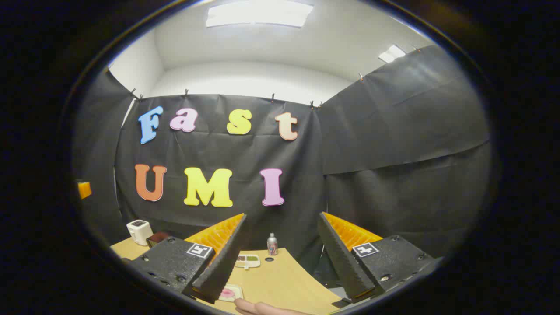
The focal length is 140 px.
From where the camera stands, is pixel (280, 213) or the small bottle at (271, 244) closer? the small bottle at (271, 244)
How far does the palette-like tray at (247, 261) lie from the point of view of this shot, in cm? 61.0cm
Is pixel (202, 248) more distant from the camera than 12cm? no
Pixel (253, 96) — depth, in cm? 112.2cm
Looking from the camera, how much further away is pixel (201, 79) than pixel (236, 111), in cm? 31.3cm
